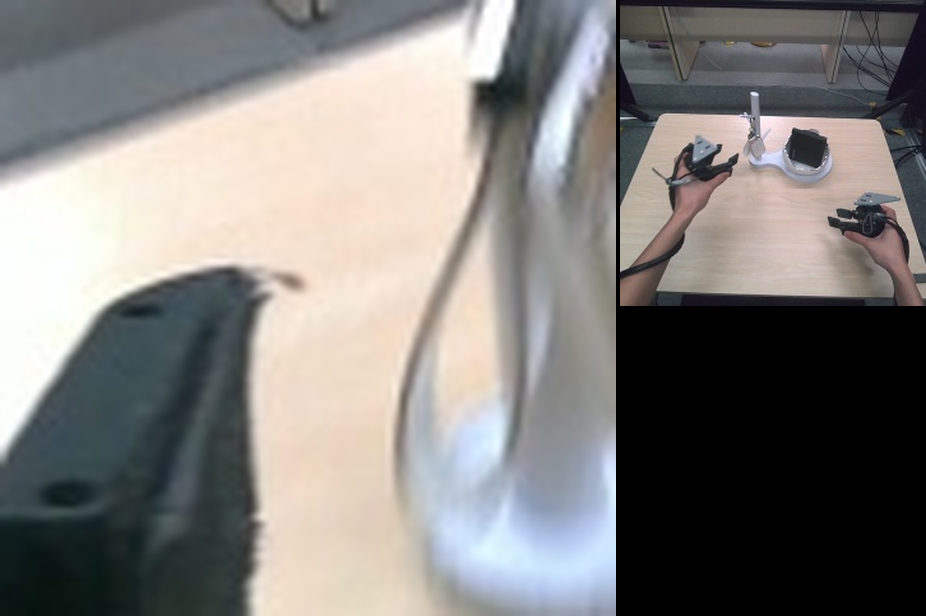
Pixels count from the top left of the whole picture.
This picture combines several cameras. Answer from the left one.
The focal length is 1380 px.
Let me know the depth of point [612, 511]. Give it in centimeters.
27.0 cm

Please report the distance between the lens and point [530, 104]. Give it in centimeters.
21.3 cm

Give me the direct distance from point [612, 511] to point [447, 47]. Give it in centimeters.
21.3 cm

